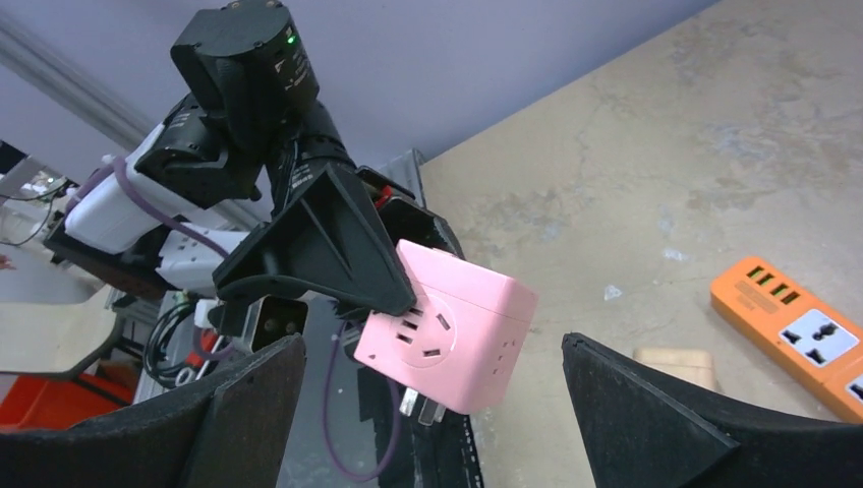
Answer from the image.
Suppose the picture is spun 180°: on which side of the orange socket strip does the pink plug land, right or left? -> Right
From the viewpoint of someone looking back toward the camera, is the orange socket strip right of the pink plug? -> No
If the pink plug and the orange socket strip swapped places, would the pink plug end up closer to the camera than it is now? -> No
